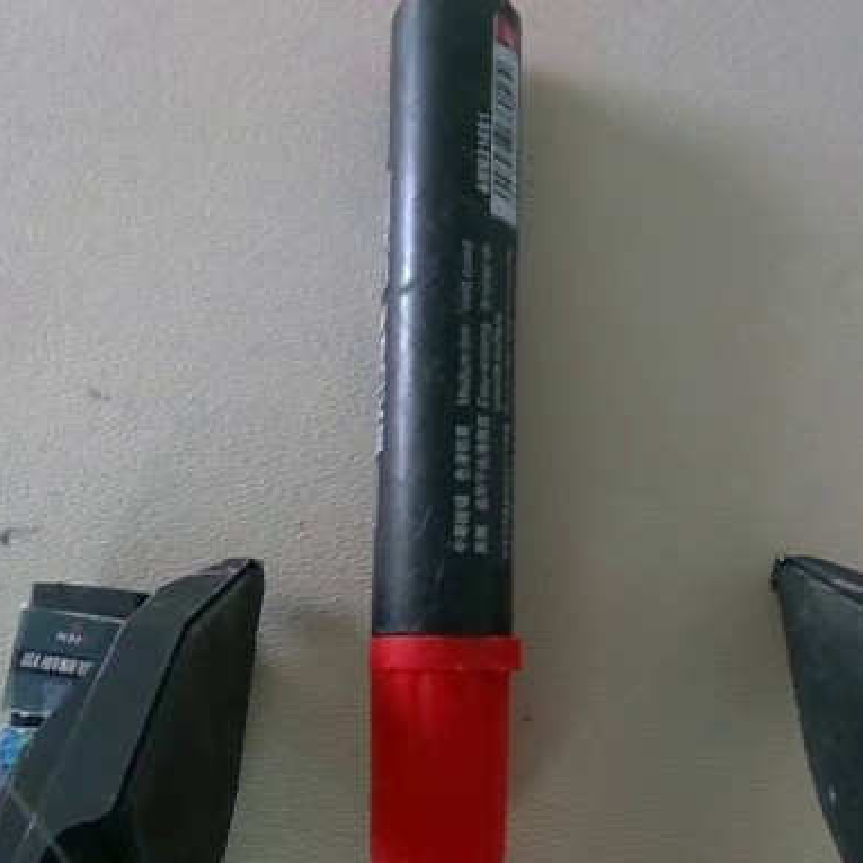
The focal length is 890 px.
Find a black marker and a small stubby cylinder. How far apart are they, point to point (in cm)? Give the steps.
Black marker: at (438, 406), depth ~ 10.5 cm
Small stubby cylinder: at (43, 656), depth ~ 10.4 cm
Gap across the image ~ 5.5 cm
Depth gap = 10.5 - 10.4 = 0.1 cm
Straight-line distance = sqrt(gap across the image**2 + depth gap**2) = sqrt(5.5**2 + 0.1**2) = 5.5 cm
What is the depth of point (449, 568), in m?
0.10
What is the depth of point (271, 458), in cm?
11.9
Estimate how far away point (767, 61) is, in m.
0.13
